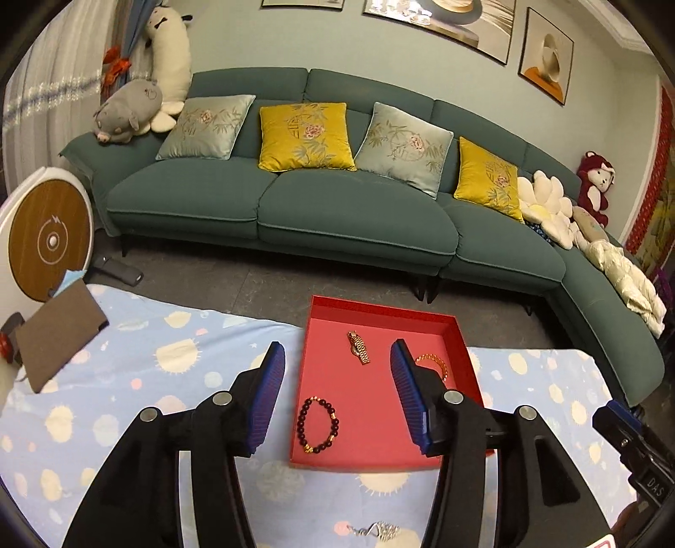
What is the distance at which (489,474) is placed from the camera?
0.241m

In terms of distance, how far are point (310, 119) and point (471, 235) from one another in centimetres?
85.4

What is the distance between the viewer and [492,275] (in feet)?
3.050

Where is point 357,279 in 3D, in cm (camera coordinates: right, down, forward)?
(8.0, -1.7, 117.1)

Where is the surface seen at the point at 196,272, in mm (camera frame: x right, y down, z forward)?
(-617, -49, 1015)

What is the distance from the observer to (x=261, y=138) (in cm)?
108.6

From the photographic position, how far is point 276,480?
0.724ft

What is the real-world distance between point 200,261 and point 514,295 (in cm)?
172.4

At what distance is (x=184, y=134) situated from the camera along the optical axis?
93.1cm

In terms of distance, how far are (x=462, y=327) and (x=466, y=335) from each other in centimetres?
4.5

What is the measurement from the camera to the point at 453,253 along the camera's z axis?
2.941 feet

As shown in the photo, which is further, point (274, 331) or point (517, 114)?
point (517, 114)

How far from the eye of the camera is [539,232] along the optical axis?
1.074 metres

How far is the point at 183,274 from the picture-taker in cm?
98.7

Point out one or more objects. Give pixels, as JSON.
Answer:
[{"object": "gold bangle", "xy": [436, 360]}]

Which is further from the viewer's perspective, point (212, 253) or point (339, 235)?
point (212, 253)

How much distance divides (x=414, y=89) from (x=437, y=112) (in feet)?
0.639

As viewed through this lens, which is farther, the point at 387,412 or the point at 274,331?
the point at 274,331
